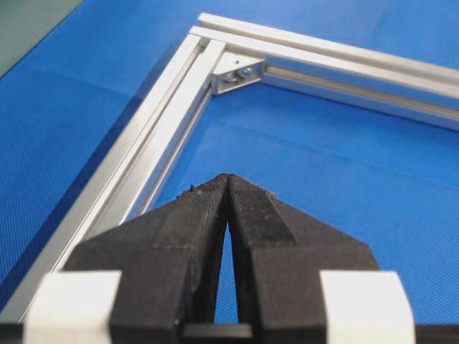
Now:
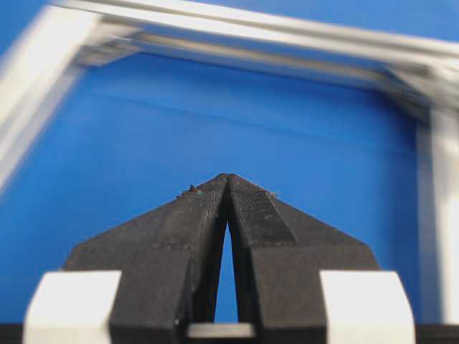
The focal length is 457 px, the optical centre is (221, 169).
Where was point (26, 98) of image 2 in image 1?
[167, 125]
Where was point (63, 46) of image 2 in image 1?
[199, 75]
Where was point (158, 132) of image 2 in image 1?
[288, 168]
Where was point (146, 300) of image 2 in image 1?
on the gripper
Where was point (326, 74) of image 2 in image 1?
[458, 122]
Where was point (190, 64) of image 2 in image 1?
[316, 100]
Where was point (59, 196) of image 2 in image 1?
hidden
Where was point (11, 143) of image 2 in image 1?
[156, 169]
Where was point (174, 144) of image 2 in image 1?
[304, 182]
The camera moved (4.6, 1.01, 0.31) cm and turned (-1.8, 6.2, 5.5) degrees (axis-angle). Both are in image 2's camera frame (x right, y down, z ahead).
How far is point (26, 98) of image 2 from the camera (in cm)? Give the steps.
Same point in image 1: (167, 125)
Lens distortion: small
Corrected for the turn = (167, 125) rotated by (1.8, -6.2, -5.5) degrees = (111, 117)
Shift in x = 111 - 26 = 85 px
Pixels from centre = 111 - 221 = -110 px
Depth = (focal length × move right - pixels from centre × move ahead) / shift = (457 × 4.6 - (-110) × 0.31) / 85 = (2102.2 - (-34.1)) / 85 = 2136.3 / 85 = 25.1 cm
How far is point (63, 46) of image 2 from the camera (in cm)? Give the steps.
Same point in image 1: (199, 75)
Lens distortion: small
Corrected for the turn = (199, 75) rotated by (1.8, -6.2, -5.5) degrees = (139, 64)
Shift in x = 139 - 63 = 76 px
Pixels from centre = 139 - 221 = -82 px
Depth = (focal length × move right - pixels from centre × move ahead) / shift = (457 × 4.6 - (-82) × 0.31) / 76 = (2102.2 - (-25.42)) / 76 = 2127.62 / 76 = 28.0 cm
